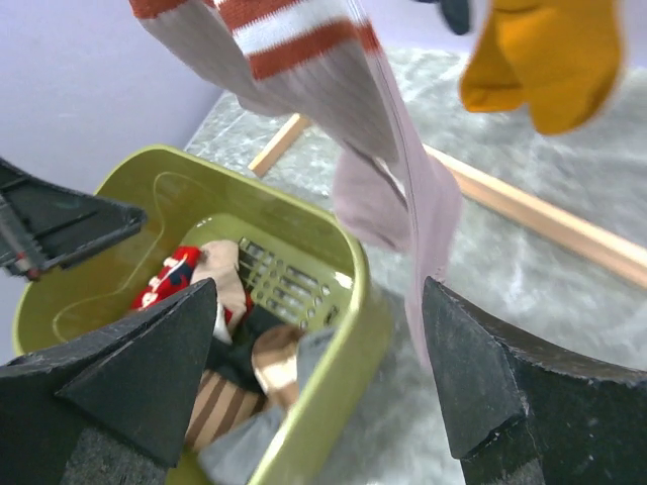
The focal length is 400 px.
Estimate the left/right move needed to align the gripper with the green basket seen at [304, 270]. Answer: 30 mm to the left
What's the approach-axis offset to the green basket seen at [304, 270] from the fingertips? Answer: roughly 206 mm
